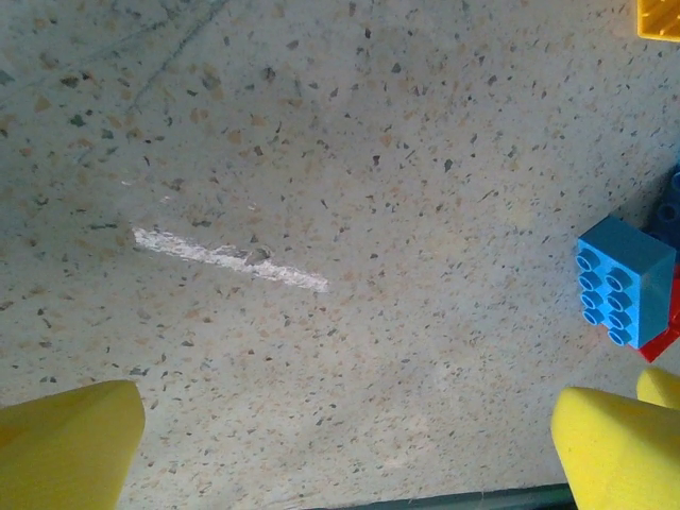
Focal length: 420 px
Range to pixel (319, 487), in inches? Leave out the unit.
8.6
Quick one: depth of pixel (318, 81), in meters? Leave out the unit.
0.108
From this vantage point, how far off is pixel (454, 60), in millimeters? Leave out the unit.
120
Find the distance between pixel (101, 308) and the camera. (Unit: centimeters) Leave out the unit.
11.7
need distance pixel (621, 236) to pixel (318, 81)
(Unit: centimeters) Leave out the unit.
15.4
